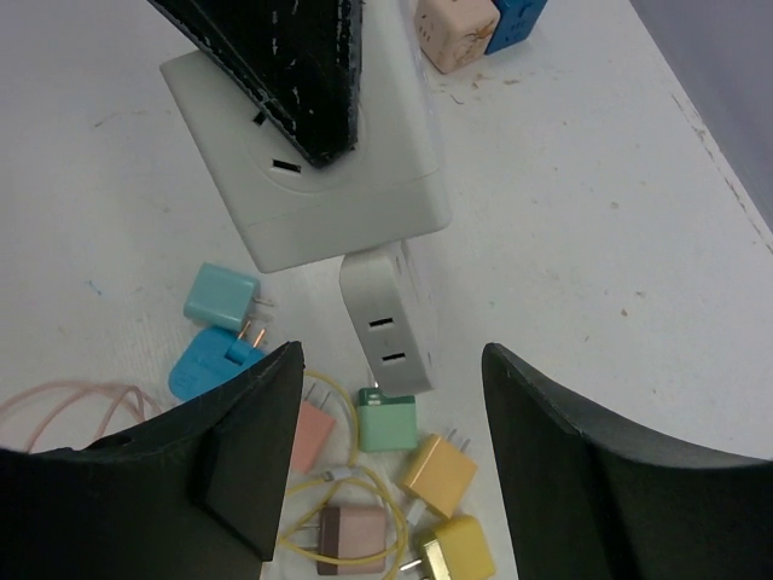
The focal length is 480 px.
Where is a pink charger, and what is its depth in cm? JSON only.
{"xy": [315, 425], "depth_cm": 32.5}
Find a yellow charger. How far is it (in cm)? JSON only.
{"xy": [439, 477], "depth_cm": 32.7}
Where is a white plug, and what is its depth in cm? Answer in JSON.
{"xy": [384, 293], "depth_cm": 13.0}
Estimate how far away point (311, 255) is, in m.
0.129
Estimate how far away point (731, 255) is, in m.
0.466
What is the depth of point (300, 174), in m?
0.117
